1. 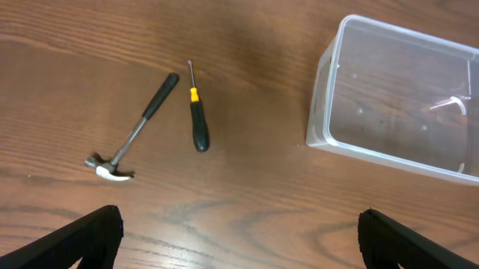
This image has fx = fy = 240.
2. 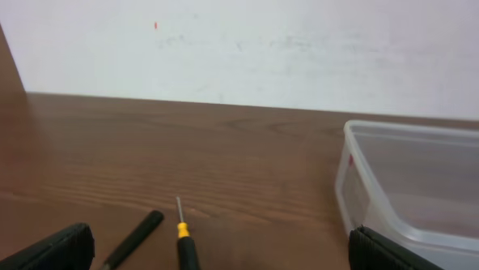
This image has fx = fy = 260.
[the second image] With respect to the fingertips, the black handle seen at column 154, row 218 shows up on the left side of the frame.
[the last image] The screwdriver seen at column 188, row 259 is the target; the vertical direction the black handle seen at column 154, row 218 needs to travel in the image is down.
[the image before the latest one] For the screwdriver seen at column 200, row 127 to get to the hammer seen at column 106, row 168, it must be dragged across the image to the left.
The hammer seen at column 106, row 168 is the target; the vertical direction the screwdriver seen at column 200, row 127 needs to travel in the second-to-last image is down.
